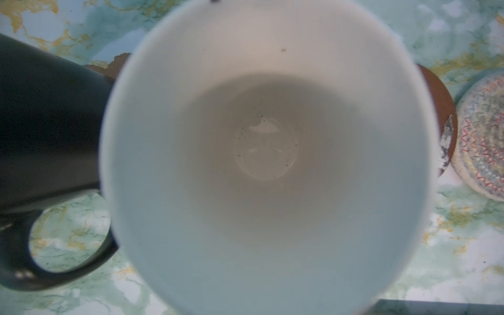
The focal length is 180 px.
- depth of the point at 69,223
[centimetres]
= 16.3
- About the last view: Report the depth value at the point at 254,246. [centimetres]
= 7.3
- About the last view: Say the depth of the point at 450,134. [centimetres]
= 14.8
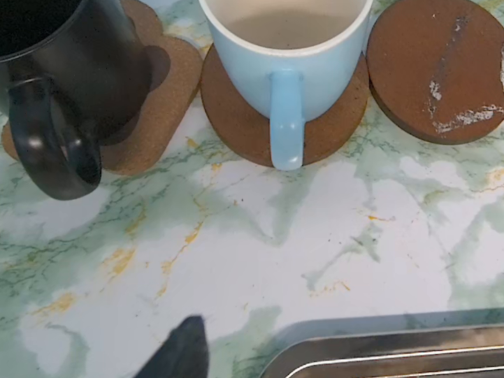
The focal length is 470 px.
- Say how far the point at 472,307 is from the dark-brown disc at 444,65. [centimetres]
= 14.2
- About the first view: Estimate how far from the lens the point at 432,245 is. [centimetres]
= 16.3
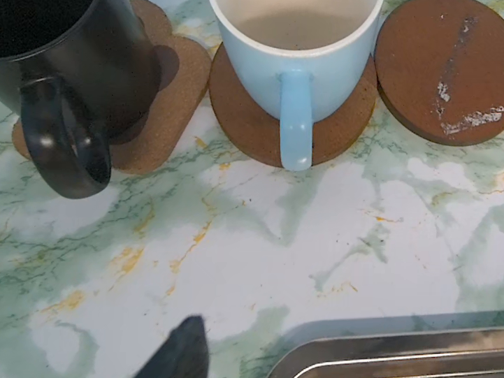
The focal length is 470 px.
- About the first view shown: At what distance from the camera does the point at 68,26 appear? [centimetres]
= 15.7
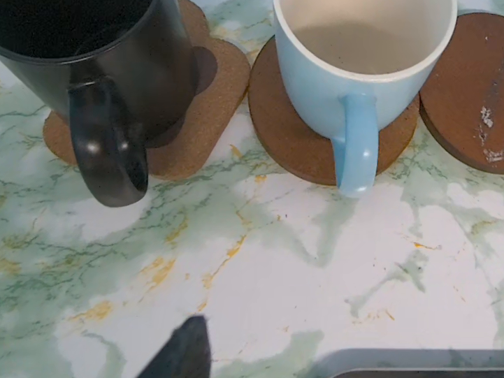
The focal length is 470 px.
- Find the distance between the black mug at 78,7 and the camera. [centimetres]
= 27.1
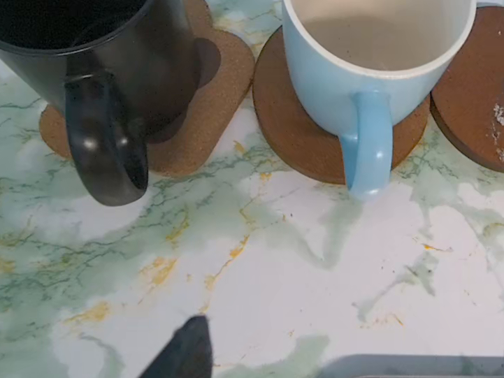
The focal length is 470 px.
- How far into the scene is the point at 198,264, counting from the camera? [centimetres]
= 27.3
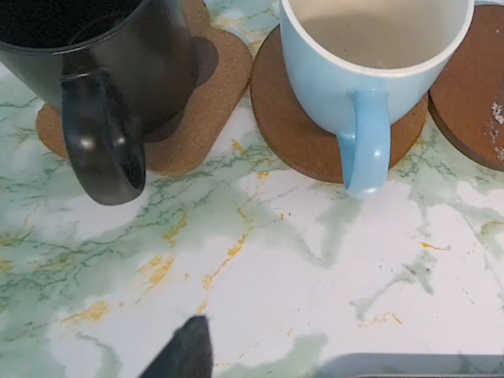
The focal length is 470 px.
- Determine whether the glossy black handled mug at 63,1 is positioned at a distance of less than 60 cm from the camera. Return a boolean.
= true
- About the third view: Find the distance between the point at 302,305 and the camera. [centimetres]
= 28.0
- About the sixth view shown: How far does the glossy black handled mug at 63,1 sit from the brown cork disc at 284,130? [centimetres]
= 13.3
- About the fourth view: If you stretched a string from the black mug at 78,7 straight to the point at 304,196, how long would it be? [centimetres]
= 16.1
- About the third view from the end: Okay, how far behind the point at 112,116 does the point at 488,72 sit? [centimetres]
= 6.7
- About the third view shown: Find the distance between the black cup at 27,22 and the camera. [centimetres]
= 29.0
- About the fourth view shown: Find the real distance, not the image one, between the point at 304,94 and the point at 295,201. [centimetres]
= 8.5
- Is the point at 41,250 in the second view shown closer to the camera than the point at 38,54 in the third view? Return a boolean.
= false
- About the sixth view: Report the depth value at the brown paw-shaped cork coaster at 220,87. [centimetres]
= 28.8
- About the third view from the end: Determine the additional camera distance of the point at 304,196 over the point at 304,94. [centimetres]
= 7.1
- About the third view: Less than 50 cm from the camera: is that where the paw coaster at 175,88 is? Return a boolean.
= true
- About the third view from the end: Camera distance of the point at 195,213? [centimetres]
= 29.1
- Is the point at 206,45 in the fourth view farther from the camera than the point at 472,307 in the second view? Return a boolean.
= true
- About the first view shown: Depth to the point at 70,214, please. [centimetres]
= 16.3
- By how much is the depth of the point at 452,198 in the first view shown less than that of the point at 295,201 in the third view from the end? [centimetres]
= 12.7
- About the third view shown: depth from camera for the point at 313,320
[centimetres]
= 27.8
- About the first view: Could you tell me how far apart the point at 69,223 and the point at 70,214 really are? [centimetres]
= 0.8
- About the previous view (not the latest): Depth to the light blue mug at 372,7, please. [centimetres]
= 23.5
